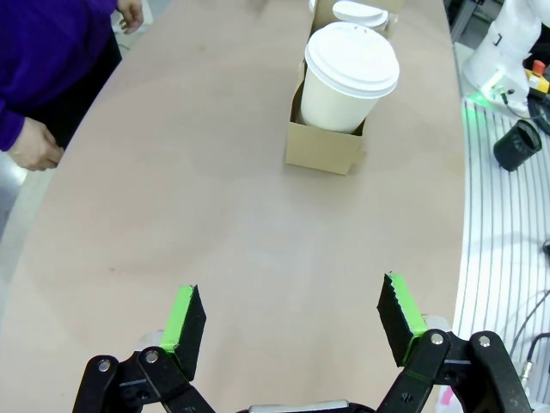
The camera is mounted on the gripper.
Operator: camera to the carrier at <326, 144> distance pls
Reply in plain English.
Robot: Somewhere near 350 millimeters.
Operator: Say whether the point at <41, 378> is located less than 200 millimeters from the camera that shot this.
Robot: No.
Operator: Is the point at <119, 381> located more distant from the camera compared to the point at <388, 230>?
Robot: No.
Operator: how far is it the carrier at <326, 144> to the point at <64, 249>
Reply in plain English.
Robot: I'd say 375 millimeters.
